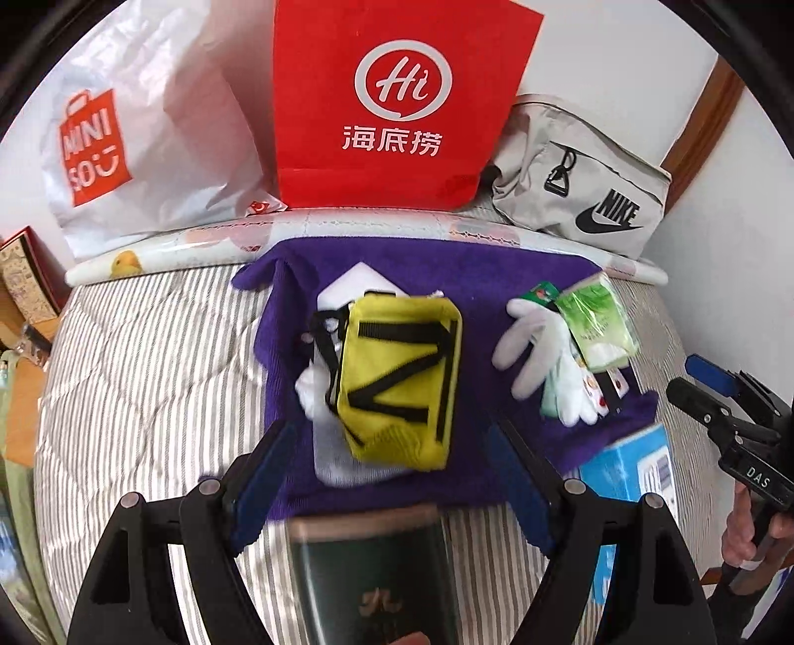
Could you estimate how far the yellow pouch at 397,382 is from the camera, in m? About 0.179 meters from the camera.
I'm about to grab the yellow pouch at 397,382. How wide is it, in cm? My estimate is 7.8 centimeters.
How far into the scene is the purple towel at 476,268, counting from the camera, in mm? 283 millimeters or so.
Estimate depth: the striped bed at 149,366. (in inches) It's 7.8 inches away.
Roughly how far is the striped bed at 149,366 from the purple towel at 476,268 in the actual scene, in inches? Just about 12.4 inches.
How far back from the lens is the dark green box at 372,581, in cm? The dark green box at 372,581 sits about 11.5 centimeters away.
